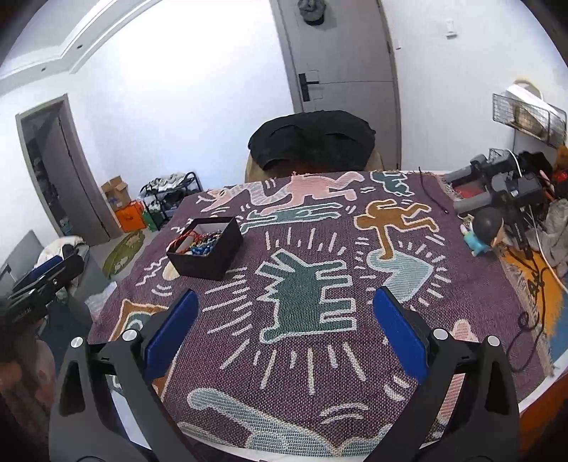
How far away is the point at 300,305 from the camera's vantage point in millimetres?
297

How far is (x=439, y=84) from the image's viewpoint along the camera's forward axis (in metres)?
0.777

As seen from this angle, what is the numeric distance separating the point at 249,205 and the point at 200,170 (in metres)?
1.629

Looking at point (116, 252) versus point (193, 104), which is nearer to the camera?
point (193, 104)

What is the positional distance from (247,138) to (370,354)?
1837 mm

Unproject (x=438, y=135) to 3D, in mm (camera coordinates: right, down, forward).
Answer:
(923, -550, 986)

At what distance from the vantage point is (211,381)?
0.215 metres

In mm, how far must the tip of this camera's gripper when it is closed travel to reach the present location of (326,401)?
167

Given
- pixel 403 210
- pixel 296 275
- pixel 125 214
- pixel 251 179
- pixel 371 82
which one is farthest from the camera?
pixel 125 214

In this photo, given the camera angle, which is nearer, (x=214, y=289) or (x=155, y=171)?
(x=214, y=289)

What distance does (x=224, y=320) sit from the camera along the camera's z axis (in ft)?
0.971

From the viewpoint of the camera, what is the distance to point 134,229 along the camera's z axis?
2.309m

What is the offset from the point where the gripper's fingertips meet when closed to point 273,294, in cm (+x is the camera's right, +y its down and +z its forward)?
(-1.8, 6.5, 19.4)

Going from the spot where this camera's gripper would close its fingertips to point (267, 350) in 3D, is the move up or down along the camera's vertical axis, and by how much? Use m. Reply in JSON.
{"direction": "down", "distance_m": 0.120}

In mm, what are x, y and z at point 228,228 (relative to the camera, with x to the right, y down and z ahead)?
(-103, 1, 395)

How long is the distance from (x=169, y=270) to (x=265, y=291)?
0.228 m

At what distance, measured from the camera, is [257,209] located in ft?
1.791

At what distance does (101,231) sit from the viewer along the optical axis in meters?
2.235

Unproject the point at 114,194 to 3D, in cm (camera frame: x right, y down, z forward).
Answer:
(-203.3, -39.7, 201.6)

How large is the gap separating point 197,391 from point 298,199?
0.465m

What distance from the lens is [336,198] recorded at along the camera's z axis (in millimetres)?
521

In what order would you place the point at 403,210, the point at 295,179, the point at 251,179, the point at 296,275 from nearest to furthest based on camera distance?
the point at 296,275 → the point at 403,210 → the point at 295,179 → the point at 251,179

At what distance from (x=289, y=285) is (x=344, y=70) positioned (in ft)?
5.601

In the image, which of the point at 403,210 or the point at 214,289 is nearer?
the point at 214,289

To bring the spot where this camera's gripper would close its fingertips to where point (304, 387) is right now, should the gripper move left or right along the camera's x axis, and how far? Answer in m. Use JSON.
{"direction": "right", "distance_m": 0.021}

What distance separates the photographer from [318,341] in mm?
245

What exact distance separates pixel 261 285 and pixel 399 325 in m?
0.282
